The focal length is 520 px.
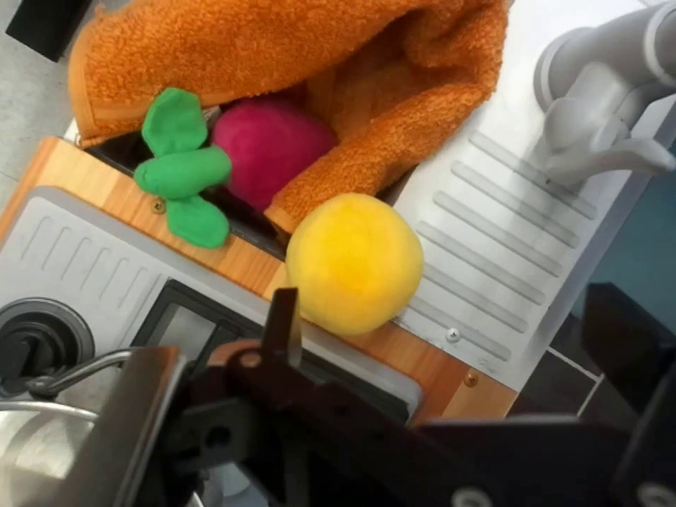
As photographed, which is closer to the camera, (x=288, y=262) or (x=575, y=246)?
(x=288, y=262)

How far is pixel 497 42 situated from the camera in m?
0.223

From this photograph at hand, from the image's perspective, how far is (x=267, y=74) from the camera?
240 mm

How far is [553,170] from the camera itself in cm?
22.0

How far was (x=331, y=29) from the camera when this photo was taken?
216mm

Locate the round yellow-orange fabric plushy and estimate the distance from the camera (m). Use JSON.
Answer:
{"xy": [355, 264], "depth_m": 0.212}

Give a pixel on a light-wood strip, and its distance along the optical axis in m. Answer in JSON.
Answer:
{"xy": [242, 262], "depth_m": 0.265}

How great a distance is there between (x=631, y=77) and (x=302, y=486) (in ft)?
0.628

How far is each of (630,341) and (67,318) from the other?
9.26 inches

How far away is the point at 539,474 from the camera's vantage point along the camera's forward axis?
0.085 meters

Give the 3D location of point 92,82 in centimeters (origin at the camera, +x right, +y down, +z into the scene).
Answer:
(-10.6, -7.4, 23.0)

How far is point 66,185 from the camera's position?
0.842ft

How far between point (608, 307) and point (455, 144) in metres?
0.134

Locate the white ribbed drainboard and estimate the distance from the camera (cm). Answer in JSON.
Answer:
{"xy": [495, 246], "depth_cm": 27.1}

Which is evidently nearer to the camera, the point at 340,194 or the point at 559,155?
the point at 559,155

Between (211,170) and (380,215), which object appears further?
(211,170)

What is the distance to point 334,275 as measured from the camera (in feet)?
0.699

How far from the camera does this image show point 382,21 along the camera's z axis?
21.4 cm

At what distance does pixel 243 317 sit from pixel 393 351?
8.1cm

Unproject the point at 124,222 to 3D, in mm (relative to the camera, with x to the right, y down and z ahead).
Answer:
(-105, -15, 260)

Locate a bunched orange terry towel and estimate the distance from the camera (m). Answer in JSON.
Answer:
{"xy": [201, 64], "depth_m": 0.232}
